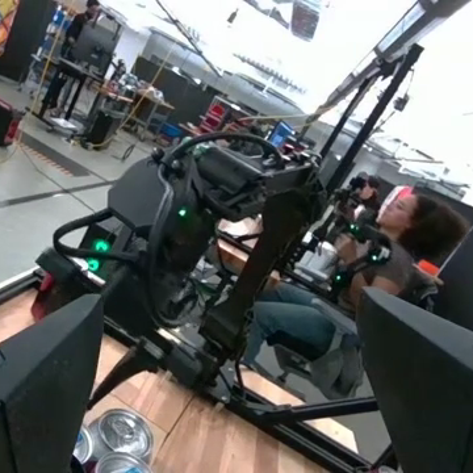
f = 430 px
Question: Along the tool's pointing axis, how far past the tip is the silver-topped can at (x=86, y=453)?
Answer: 15.3 cm

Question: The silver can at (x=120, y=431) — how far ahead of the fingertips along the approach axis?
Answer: 20.0 cm

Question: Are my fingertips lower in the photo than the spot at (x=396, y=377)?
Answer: No

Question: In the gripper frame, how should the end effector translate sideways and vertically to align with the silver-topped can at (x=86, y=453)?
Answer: 8.3 cm to the left; 21.0 cm down

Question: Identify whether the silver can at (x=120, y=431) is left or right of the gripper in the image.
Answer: Left

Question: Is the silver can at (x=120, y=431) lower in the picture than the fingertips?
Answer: Yes

